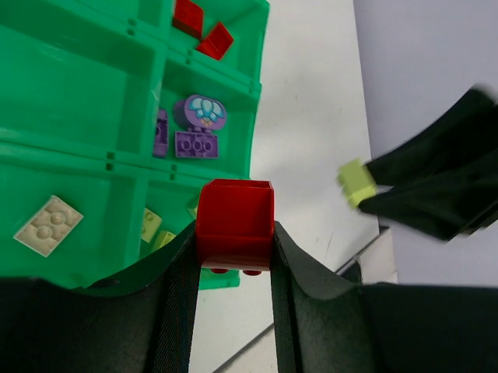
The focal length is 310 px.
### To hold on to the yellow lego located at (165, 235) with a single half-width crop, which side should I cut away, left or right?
Right

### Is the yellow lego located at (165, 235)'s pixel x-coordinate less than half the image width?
Yes

